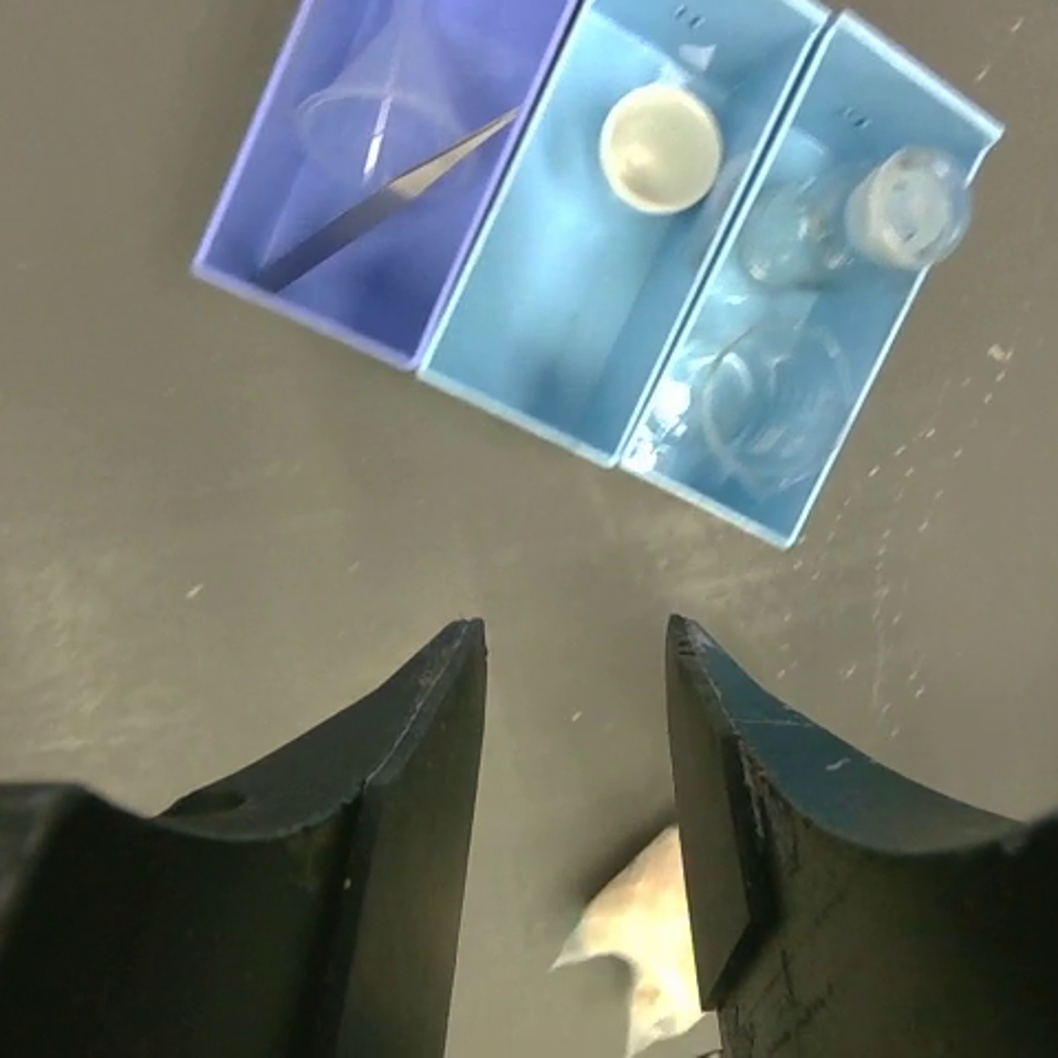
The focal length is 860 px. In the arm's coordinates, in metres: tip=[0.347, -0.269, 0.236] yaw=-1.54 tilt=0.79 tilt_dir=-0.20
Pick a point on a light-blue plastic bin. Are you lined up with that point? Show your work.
Light-blue plastic bin: at (571, 296)
Where the gripper would land if lowered vertically: (461, 523)
Gap right in the picture ~ 0.047 m
Gap up in the picture ~ 0.094 m
Picture right, in the arm's axes = (cos(yaw), sin(yaw)) = (cos(-1.54), sin(-1.54)) = (0.031, -1.000)
Picture up, in the arm's axes = (-sin(yaw), cos(yaw)) = (1.000, 0.031)
Move = gap right * picture right + gap up * picture up = 0.047 * (0.031, -1.000) + 0.094 * (1.000, 0.031) = (0.095, -0.044) m
New position = tip + move = (0.347, -0.269) + (0.095, -0.044) = (0.442, -0.313) m
Distance to move = sqrt(0.095**2 + (-0.044)**2) = 0.105 m
Lined up (within 0.02 m)? 0.105 >= 0.02, so no
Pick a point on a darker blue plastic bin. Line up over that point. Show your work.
Darker blue plastic bin: at (375, 296)
Where the gripper would land if lowered vertically: (461, 523)
Gap right in the picture ~ -0.032 m
Gap up in the picture ~ 0.091 m
Picture right, in the arm's axes = (cos(yaw), sin(yaw)) = (cos(-1.54), sin(-1.54)) = (0.031, -1.000)
Picture up, in the arm's axes = (-sin(yaw), cos(yaw)) = (1.000, 0.031)
Move = gap right * picture right + gap up * picture up = -0.032 * (0.031, -1.000) + 0.091 * (1.000, 0.031) = (0.090, 0.035) m
New position = tip + move = (0.347, -0.269) + (0.090, 0.035) = (0.437, -0.234) m
Distance to move = sqrt(0.090**2 + 0.035**2) = 0.097 m
Lined up already (within 0.02 m)? 0.097 >= 0.02, so no
